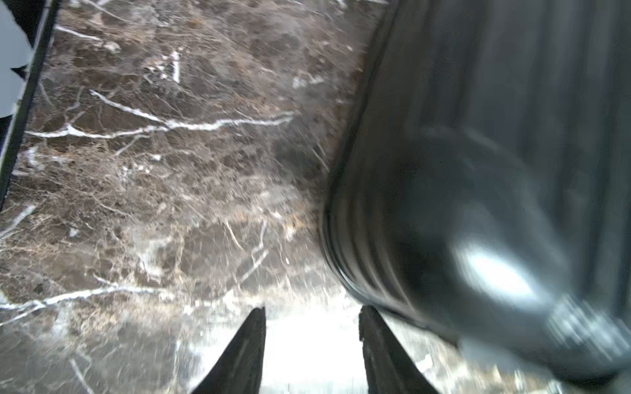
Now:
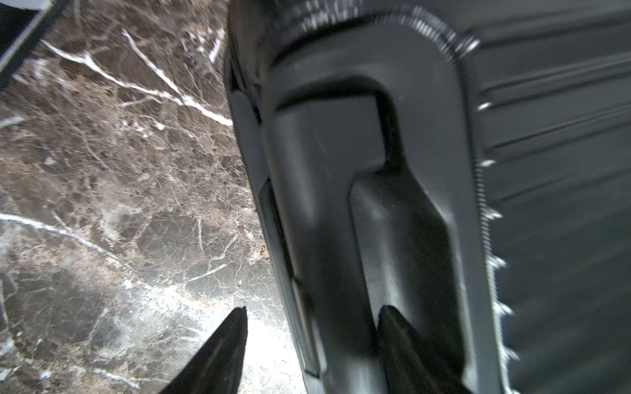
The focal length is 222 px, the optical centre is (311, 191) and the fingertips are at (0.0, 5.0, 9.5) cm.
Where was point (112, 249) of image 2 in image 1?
[161, 284]
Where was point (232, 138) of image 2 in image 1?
[223, 138]
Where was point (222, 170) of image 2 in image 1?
[228, 170]
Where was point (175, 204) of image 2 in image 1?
[199, 218]
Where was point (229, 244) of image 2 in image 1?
[263, 232]
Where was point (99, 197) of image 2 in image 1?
[129, 244]
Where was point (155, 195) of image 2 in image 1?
[178, 218]
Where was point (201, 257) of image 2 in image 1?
[243, 255]
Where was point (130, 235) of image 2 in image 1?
[171, 264]
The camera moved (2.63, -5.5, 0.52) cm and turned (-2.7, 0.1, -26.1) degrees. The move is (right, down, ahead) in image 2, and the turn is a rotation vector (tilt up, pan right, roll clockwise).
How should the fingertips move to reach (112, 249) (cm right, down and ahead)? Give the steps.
Same point in image 1: (161, 284)
Lens distortion: small
Corrected for the turn = (161, 284) rotated by (2.7, -0.1, 26.1) degrees = (139, 198)
Parallax in y = 198 − 249 = -51 px
Pixels from centre = 198 − 191 = 7 px
Depth = (focal length × move down − pixels from centre × move ahead) ÷ parallax = (222 × (-5.5) − 7 × 0.52) ÷ (-51) = (-1221 − 3.64) ÷ (-51) = -1224.64 ÷ (-51) = 24.0 cm
Right of the camera ≈ -21.6 cm
Down from the camera ≈ 5.8 cm
From the fingertips = (right, down, depth) − fingertips = (-21.6, 5.8, 24.0) − (0.0, 5.0, 9.5) = (-21.6, 0.8, 14.5) cm
If I closed now, would that point be between the fingertips? no
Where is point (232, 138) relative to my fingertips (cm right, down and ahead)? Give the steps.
Same point in image 1: (223, 138)
Lens distortion: small
Corrected for the turn = (223, 138) rotated by (2.7, -0.1, 26.1) degrees = (256, 93)
Parallax in y = 93 − 138 = -45 px
Pixels from centre = 93 − 191 = -98 px
Depth = (focal length × move down − pixels from centre × move ahead) ÷ parallax = (222 × (-5.5) − (-98) × 0.52) ÷ (-45) = (-1221 − (-50.96)) ÷ (-45) = -1170.04 ÷ (-45) = 26.0 cm
Right of the camera ≈ -9.2 cm
Down from the camera ≈ -5.9 cm
From the fingertips = (right, down, depth) − fingertips = (-9.2, -5.9, 26.0) − (0.0, 5.0, 9.5) = (-9.2, -10.9, 16.5) cm
If I closed now, would that point be between the fingertips? no
